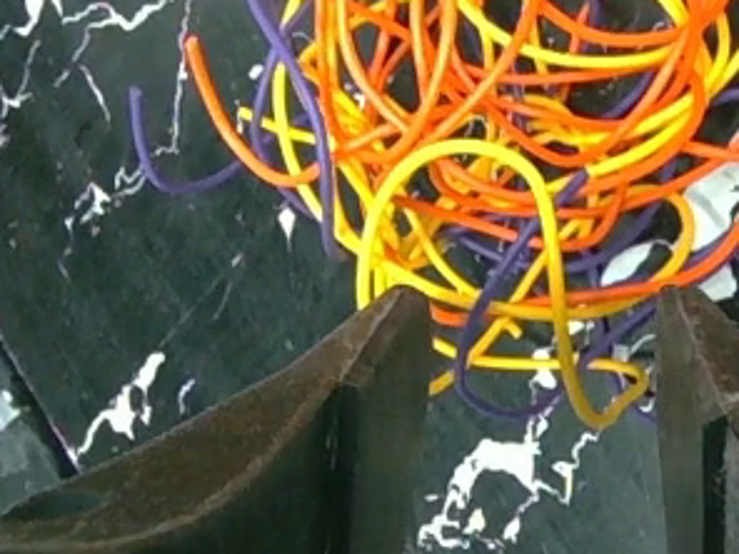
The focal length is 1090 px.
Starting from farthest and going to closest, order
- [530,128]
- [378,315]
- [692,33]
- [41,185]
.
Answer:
[41,185], [530,128], [692,33], [378,315]

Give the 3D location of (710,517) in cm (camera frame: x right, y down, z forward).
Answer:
(2.7, 2.0, 8.5)

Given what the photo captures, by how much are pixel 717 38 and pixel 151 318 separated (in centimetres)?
16.2

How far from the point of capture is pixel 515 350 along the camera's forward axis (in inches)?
8.55

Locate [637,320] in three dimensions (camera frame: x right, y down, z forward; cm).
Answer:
(5.0, 0.8, 19.7)

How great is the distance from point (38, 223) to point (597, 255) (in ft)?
0.533

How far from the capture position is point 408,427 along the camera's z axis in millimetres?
135

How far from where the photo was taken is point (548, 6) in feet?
0.591

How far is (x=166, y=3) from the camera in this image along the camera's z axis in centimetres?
26.7

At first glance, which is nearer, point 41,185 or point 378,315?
point 378,315

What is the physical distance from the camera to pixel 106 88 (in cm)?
28.2

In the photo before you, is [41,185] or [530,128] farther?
[41,185]

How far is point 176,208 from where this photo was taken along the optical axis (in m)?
0.271

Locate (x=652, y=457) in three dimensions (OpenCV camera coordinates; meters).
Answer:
(0.054, 0.034, 0.202)

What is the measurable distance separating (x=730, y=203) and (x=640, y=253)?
0.067 ft

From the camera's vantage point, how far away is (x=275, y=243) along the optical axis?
25.4cm

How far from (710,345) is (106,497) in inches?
2.37

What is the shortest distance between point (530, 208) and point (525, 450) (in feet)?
0.194

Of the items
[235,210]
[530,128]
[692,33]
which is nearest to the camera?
[692,33]

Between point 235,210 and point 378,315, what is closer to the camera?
point 378,315

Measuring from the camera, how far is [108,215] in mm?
286

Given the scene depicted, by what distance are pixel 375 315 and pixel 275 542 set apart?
2.12 inches

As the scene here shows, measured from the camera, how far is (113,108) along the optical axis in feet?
0.922
